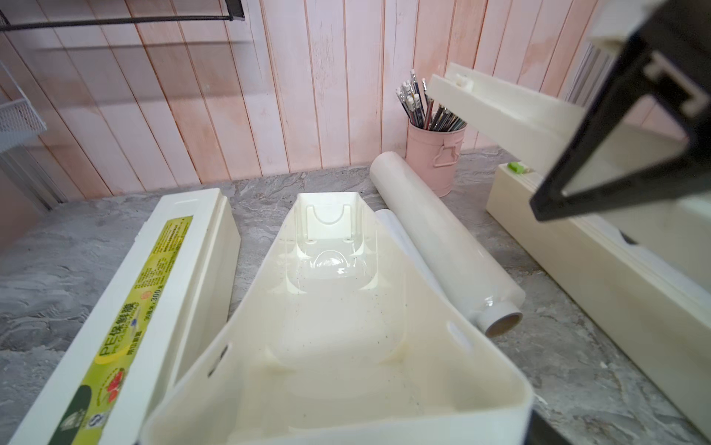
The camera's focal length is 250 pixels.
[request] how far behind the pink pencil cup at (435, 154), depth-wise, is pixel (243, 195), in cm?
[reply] 9.0 cm
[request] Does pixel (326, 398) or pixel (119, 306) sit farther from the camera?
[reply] Pixel (119, 306)
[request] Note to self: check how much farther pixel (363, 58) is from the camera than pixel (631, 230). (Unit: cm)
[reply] 38.8 cm
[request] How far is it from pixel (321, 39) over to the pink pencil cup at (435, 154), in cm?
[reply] 29.5 cm
